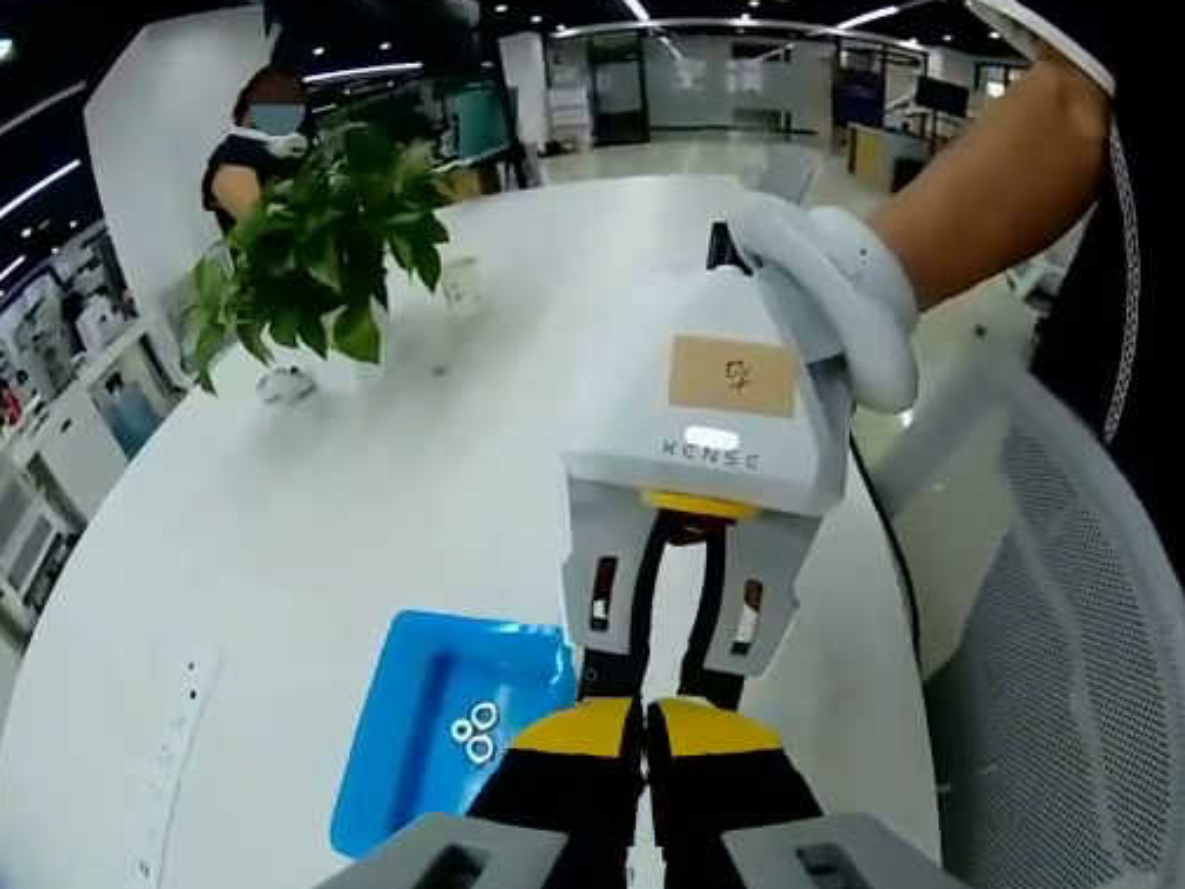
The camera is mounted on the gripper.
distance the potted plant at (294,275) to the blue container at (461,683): 45 centimetres
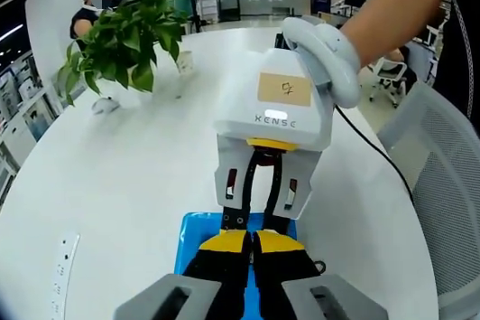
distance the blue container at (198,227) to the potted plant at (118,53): 40 centimetres
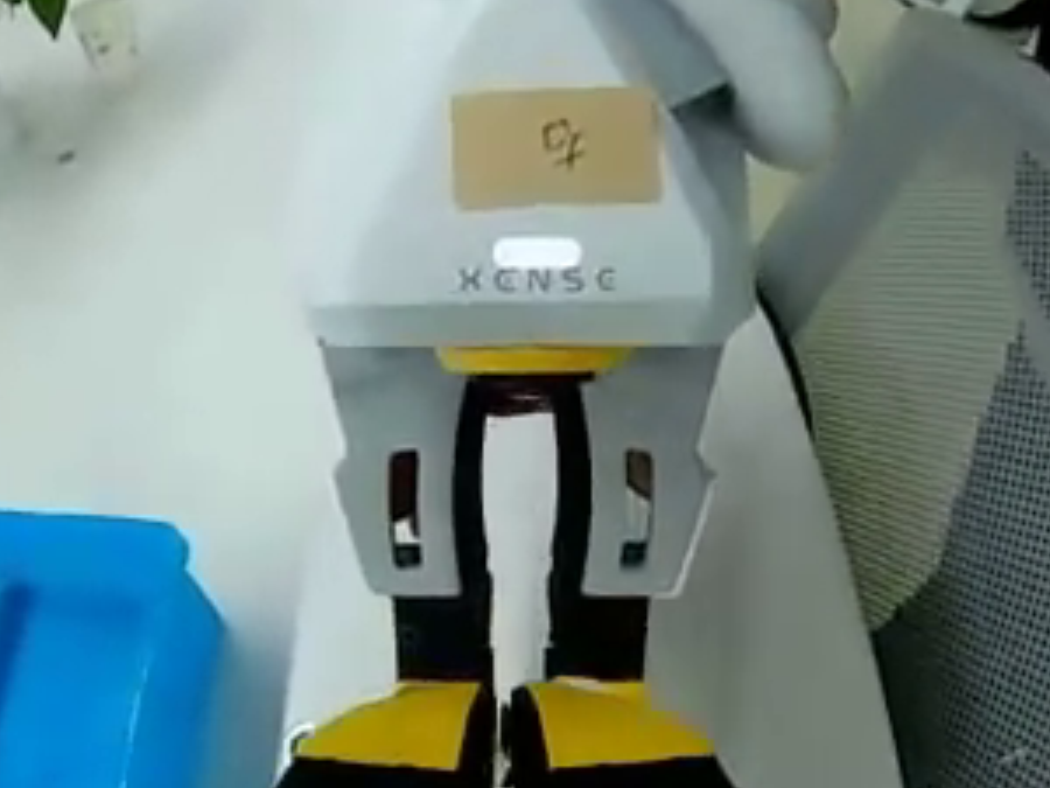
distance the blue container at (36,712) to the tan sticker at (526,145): 27 centimetres
